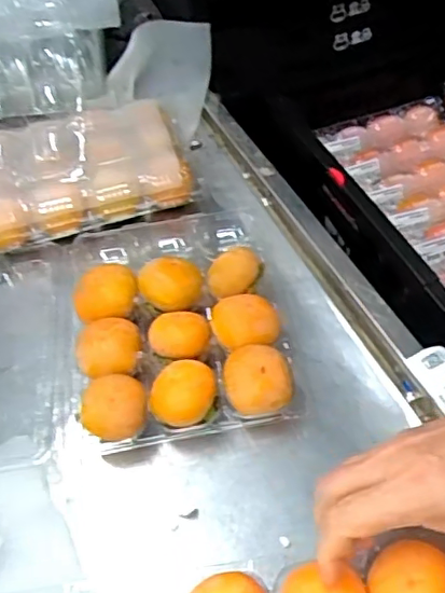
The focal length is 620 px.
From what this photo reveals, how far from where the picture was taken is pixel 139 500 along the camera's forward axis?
42.8cm

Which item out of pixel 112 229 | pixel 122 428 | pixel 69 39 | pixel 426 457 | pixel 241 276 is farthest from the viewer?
pixel 69 39

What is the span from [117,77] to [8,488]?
0.461 m

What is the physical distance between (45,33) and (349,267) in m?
0.412

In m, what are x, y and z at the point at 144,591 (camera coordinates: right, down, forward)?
(-0.048, 0.181, 0.386)

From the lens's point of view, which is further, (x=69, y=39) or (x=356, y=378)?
(x=69, y=39)

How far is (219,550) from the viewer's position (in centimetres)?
40.0

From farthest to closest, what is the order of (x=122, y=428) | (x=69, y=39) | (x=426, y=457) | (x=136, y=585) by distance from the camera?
(x=69, y=39)
(x=122, y=428)
(x=136, y=585)
(x=426, y=457)

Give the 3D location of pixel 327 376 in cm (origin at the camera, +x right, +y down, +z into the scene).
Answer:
(8.1, 6.2, 47.9)

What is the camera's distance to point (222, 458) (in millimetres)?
450

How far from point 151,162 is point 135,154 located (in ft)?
0.060

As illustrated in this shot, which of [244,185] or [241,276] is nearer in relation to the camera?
[241,276]

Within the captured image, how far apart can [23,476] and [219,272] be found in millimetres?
211

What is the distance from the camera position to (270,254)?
1.833ft

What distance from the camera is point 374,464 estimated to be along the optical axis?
0.330 m

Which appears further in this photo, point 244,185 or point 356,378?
point 244,185

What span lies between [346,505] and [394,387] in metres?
0.156

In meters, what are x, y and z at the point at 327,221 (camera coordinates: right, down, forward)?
(0.123, -0.088, 0.728)

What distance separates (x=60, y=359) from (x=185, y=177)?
207 mm

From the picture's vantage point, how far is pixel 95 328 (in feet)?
1.562

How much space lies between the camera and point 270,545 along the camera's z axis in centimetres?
40.0

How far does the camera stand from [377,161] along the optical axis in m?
0.760

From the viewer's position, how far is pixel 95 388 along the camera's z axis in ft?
1.454
